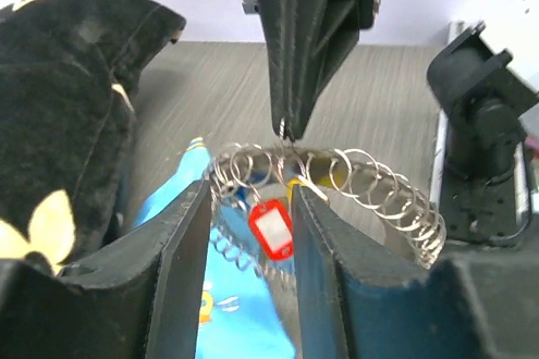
Tell me the along-axis distance from the gripper's tips to the blue cloth near (x=246, y=353). Use a full sentence. -> The remaining forward travel before the fingers are even with the blue cloth near (x=246, y=353) is 0.3 in.
